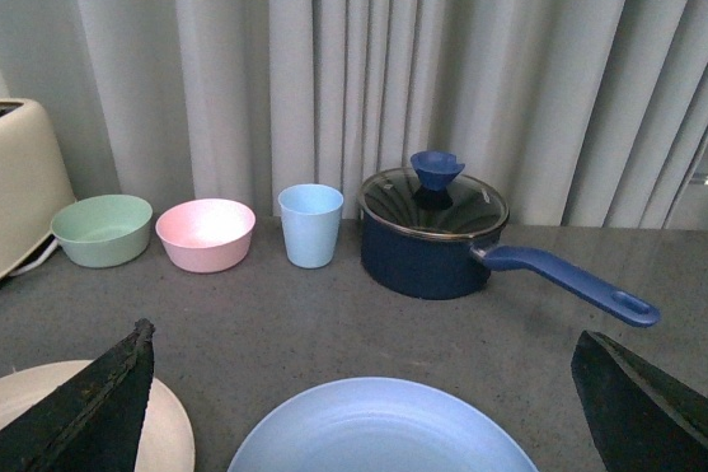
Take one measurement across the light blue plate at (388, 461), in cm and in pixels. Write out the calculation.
Real span ≈ 20.7 cm
Opposite edges: (237, 453), (525, 453)
Span in the image = 525 - 237 = 288 px
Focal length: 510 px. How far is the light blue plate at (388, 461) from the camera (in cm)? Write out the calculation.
Distance = focal length · real span / span in the image = 510 · 20.7 / 288 = 36.7 cm
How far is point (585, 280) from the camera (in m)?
0.440
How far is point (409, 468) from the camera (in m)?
0.376
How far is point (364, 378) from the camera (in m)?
0.417
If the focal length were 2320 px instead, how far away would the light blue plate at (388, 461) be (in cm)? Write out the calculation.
Distance = focal length · real span / span in the image = 2320 · 20.7 / 288 = 166.8 cm
